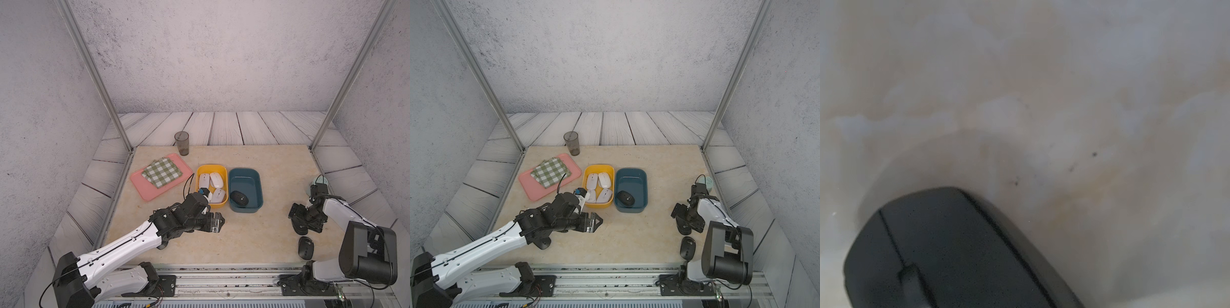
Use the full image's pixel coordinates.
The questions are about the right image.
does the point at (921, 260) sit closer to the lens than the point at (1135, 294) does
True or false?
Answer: True.
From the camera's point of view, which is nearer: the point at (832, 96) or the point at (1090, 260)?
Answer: Should be the point at (832, 96).
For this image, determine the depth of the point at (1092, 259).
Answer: About 10.7 centimeters from the camera.
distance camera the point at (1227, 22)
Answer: 8.8 centimeters or so.
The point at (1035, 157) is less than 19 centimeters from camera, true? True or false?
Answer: True.
